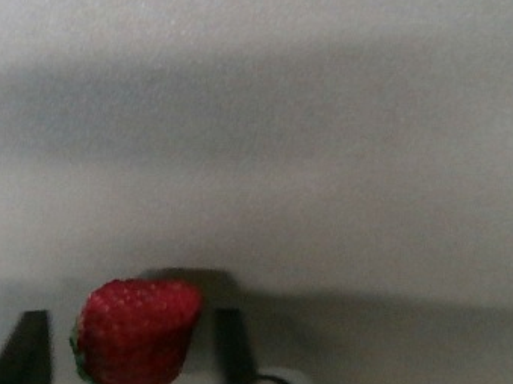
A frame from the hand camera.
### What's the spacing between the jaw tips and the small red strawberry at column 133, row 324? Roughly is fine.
Approximately 0.02 m.

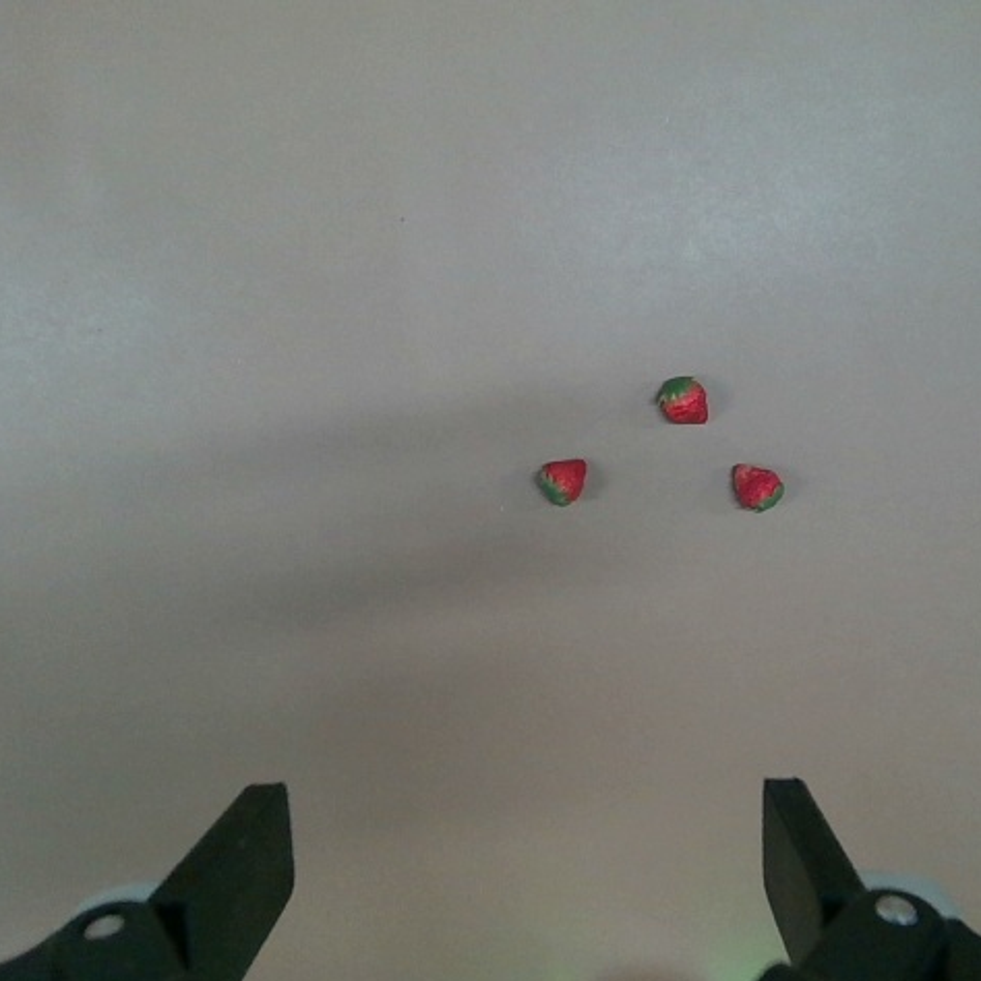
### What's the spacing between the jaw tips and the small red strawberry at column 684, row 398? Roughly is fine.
Approximately 0.43 m.

